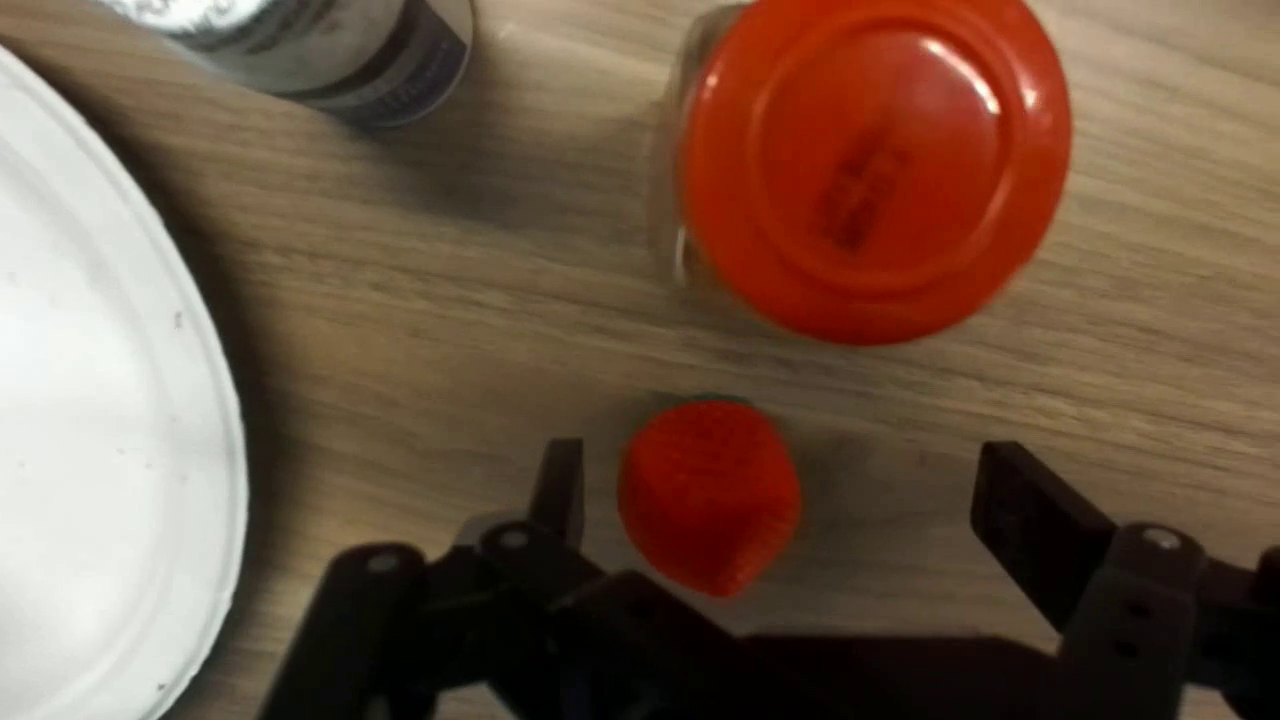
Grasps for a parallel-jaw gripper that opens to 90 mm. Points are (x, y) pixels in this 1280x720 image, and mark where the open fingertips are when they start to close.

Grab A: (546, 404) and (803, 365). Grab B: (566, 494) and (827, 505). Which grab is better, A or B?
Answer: B

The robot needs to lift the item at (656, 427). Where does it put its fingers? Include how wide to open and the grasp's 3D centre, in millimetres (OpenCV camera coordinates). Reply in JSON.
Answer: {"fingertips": [[577, 502], [821, 436]], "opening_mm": 64, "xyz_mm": [14, 27, 187]}

